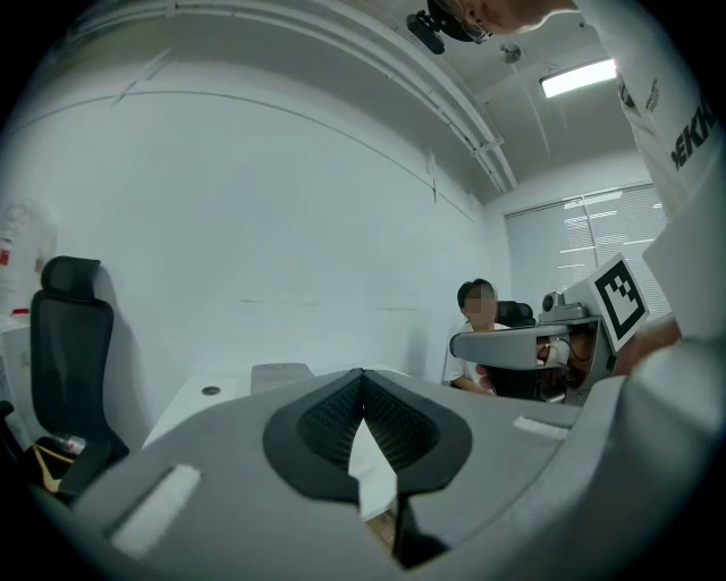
Let me know how far beyond point (218, 190) point (376, 272) sits along the viewing direction. (Unit: centimeters) No need to be exact. 41
Depth of point (344, 277) from the viewer? (Unit: centimeters) No need to be exact. 84
How far is point (418, 292) from me, looking through this camera? (Unit: centimeters) No need to be exact. 112
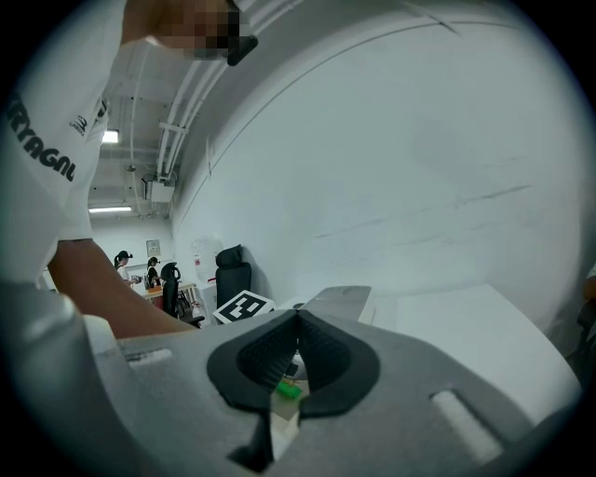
Let me know how far beyond point (291, 224) point (196, 279) sits along the viewing direction. (Unit: centimeters) No need to be exact. 142
Depth of point (200, 292) from the viewer? (Unit: centimeters) No need to be exact. 111
How far is point (231, 177) from me, looking through this camera? (Unit: centimeters) No need to be exact. 116
